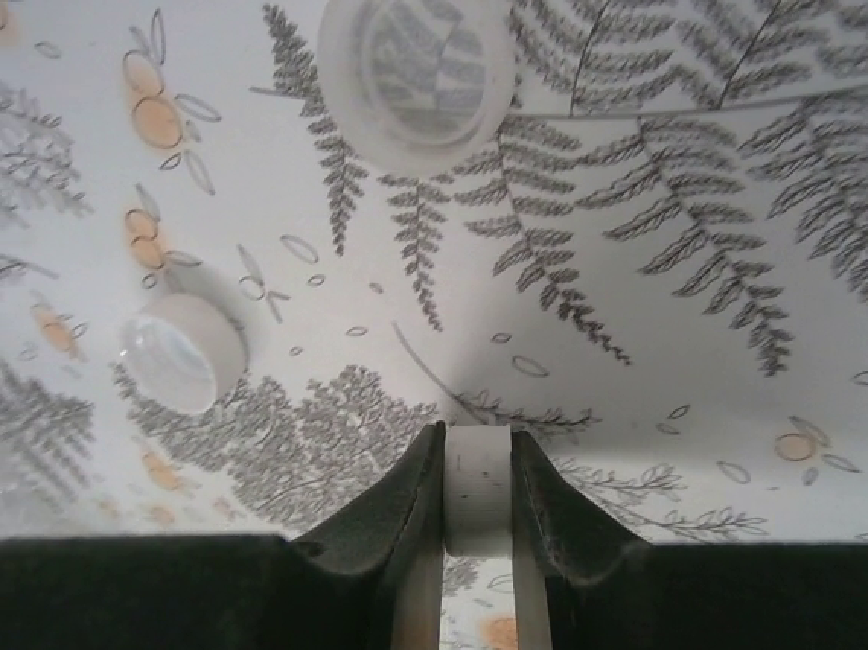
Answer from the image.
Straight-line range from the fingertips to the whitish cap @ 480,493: 2.2 centimeters.
